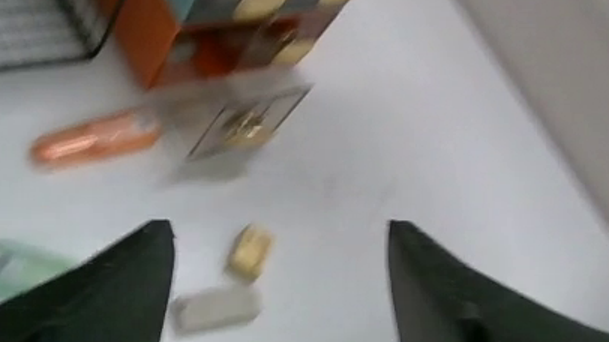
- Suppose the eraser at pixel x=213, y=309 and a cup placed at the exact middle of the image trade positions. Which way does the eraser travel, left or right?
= right
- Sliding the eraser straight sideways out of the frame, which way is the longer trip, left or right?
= right
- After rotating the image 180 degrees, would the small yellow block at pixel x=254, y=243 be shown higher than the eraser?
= no
